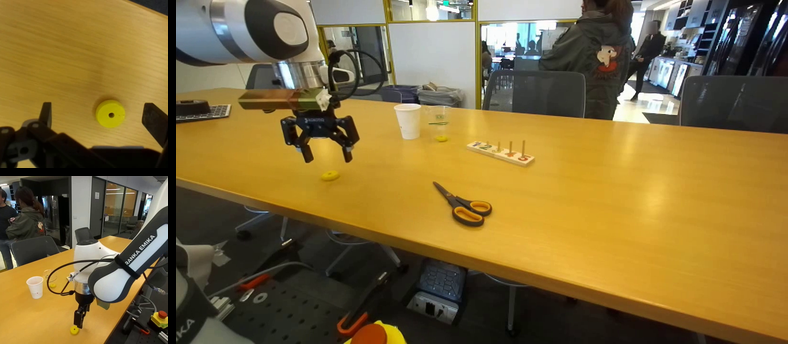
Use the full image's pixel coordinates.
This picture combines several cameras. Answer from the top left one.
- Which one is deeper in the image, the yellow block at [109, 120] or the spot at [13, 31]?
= yellow block at [109, 120]
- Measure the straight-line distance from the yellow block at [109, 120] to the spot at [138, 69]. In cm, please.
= 7
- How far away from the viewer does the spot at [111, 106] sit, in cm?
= 22
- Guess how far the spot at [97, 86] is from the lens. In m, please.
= 0.22
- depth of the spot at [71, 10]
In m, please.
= 0.19
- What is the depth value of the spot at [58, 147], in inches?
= 3
